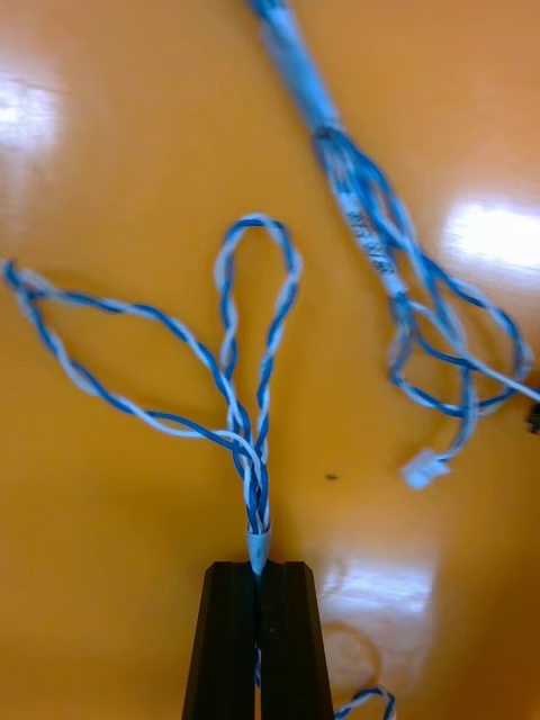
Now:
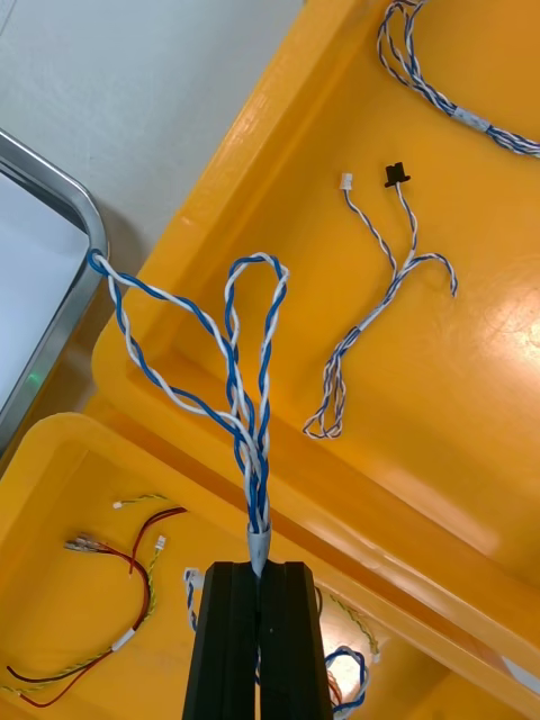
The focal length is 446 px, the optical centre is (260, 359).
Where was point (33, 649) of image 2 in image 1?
out of view
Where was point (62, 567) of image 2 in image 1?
out of view
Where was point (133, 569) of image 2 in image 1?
out of view
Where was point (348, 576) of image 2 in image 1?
out of view
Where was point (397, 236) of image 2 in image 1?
out of view
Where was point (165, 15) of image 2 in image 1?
out of view
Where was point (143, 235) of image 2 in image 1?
out of view
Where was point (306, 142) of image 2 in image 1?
out of view
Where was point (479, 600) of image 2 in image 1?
out of view
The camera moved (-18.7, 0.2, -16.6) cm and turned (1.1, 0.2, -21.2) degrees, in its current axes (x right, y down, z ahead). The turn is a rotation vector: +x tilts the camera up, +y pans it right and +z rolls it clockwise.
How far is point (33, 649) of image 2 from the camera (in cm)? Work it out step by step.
Same point in image 1: out of view, so can't triangulate
Depth by eye ≈ 32.8 cm
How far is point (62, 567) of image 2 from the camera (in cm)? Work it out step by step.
Same point in image 1: out of view, so can't triangulate
Depth by eye ≈ 30.9 cm
